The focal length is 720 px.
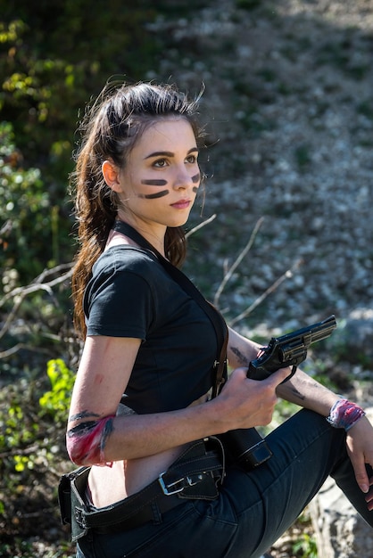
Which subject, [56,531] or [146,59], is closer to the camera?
[56,531]

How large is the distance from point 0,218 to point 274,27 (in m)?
6.70

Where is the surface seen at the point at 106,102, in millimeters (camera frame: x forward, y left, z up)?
(2133, 237, 522)

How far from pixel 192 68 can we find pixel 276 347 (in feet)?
25.5

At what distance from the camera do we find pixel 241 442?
2037 millimetres

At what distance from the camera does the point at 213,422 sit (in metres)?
1.83

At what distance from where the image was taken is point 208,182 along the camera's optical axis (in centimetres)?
764

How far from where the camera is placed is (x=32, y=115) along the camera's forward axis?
22.2ft

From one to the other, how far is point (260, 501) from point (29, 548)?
1385 mm

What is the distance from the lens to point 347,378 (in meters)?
4.81

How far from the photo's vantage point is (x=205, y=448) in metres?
1.99

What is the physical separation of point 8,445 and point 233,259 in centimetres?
363

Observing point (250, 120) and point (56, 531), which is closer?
point (56, 531)

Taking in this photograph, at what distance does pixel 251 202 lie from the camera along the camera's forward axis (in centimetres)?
741

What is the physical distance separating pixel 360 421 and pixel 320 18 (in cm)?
938

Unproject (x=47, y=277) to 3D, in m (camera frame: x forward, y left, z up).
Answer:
(5.58, 1.08, 0.01)

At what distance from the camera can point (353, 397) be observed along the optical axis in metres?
4.58

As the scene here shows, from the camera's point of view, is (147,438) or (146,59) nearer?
(147,438)

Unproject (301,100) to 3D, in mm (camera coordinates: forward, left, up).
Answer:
(8953, -1425, 2224)

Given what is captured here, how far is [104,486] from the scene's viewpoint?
1935 millimetres

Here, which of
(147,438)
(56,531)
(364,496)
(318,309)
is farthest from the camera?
(318,309)

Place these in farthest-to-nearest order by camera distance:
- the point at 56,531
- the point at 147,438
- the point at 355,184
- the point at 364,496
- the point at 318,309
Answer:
the point at 355,184, the point at 318,309, the point at 56,531, the point at 364,496, the point at 147,438

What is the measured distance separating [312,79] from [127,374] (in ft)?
27.1
